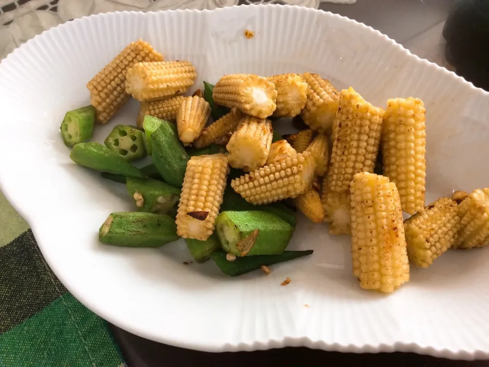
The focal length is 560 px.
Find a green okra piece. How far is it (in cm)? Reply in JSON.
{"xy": [253, 261], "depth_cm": 21.6}
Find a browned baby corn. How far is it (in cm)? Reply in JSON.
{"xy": [377, 233], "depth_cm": 19.7}
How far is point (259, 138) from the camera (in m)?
0.214
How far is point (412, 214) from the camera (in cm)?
21.2
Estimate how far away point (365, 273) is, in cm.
19.7
